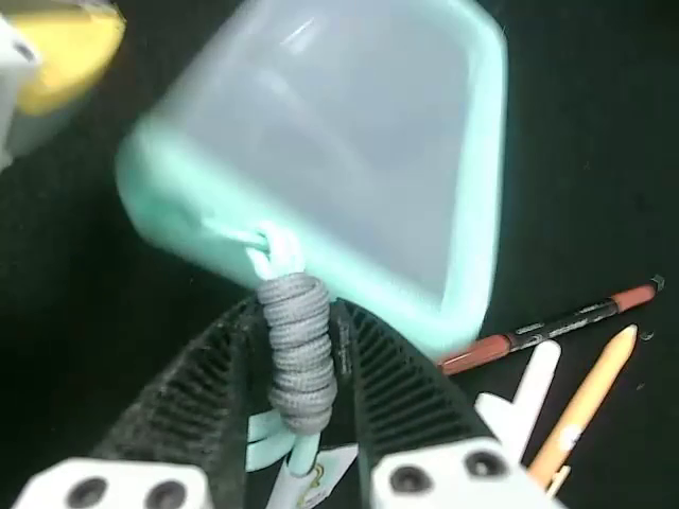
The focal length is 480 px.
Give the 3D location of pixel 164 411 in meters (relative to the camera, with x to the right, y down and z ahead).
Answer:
(-0.034, 0.029, 0.088)

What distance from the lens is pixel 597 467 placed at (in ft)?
0.795

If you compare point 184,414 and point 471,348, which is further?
point 471,348

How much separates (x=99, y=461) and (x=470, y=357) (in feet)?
0.614

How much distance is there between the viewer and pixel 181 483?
0.243 feet

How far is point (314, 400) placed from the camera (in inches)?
4.65

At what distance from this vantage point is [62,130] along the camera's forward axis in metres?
0.216

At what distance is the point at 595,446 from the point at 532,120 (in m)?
0.178

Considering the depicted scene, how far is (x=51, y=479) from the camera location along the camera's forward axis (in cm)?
7.3

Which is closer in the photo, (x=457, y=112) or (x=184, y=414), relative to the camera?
(x=184, y=414)

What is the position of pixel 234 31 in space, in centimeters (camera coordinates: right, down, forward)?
(-5.8, -11.3, 24.2)

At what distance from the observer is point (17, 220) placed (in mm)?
205

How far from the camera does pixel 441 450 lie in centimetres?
8.1

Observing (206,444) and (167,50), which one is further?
(167,50)

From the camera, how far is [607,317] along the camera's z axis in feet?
0.853

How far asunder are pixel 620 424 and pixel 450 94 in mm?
196

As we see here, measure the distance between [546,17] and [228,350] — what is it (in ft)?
0.937

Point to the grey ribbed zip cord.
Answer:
[294,354]
